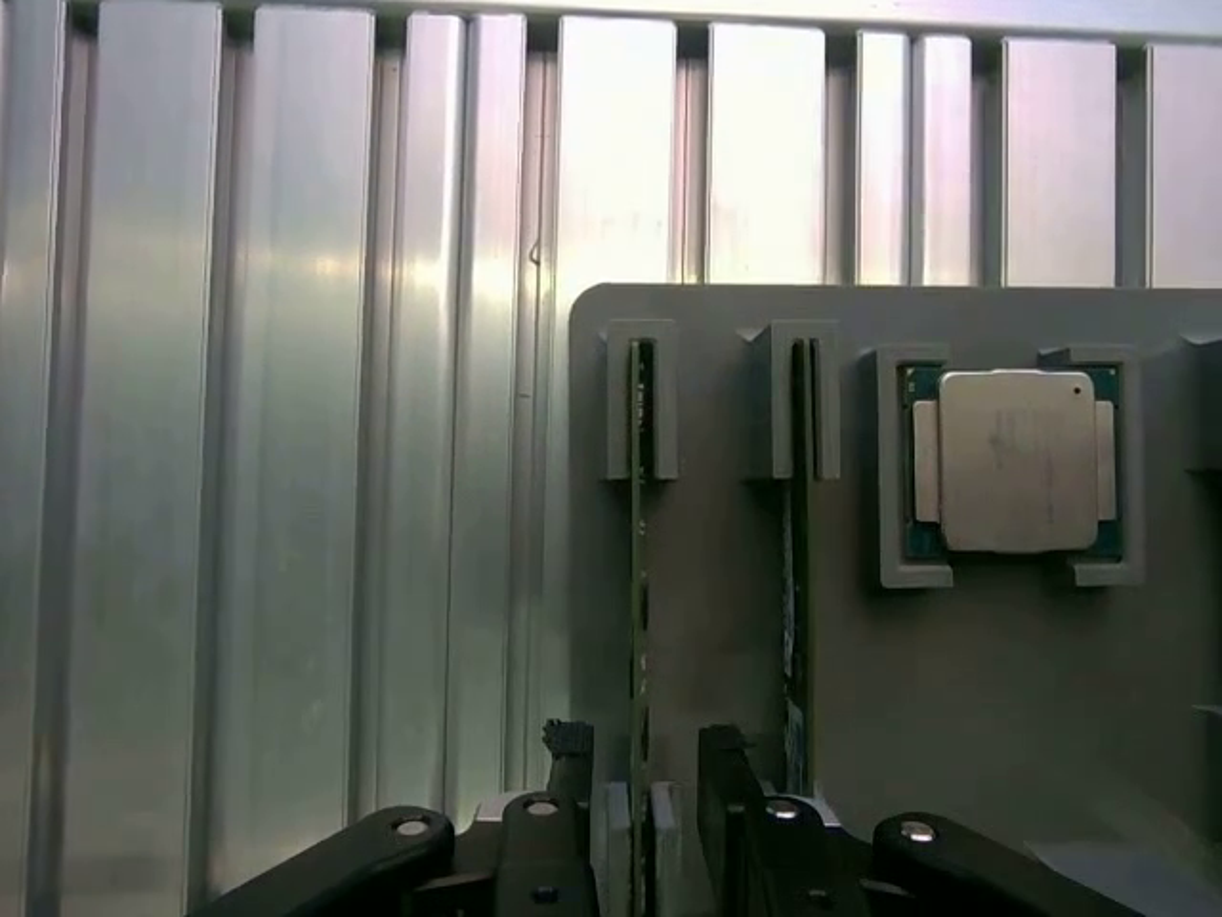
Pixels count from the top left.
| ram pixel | (x=638, y=612) |
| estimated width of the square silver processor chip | 3.8 cm. |
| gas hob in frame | No. |
